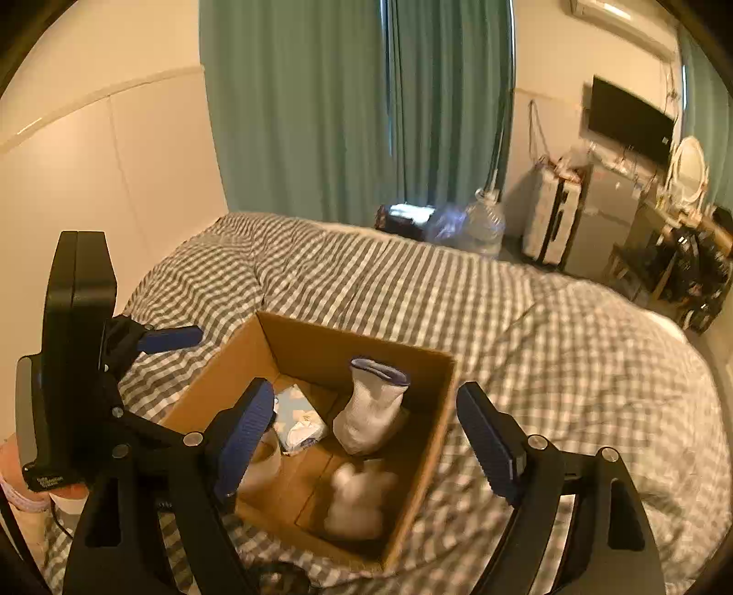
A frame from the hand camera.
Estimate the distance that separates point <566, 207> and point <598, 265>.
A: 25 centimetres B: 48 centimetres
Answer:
B: 48 centimetres
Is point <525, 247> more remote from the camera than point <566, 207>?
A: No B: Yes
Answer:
B: Yes
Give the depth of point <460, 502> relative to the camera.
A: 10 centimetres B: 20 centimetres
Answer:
B: 20 centimetres
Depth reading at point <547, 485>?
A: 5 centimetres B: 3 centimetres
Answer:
A: 5 centimetres
